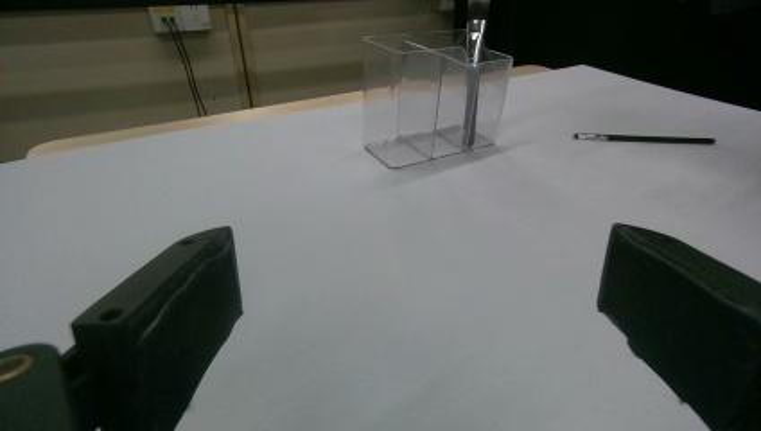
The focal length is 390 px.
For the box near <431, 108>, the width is 132mm.
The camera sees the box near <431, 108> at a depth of 330mm.
